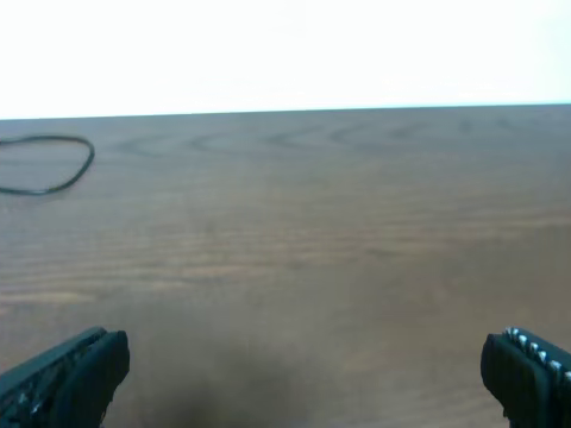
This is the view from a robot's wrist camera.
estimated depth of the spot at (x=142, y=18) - 51.4 cm
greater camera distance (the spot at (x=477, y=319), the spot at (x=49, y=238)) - the spot at (x=49, y=238)
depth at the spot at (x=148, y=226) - 39.0 cm
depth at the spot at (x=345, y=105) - 65.3 cm
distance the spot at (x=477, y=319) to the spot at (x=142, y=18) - 53.0 cm
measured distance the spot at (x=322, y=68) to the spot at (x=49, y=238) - 44.4 cm
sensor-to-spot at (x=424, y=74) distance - 65.2 cm
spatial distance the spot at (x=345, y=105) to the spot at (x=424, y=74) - 14.8 cm
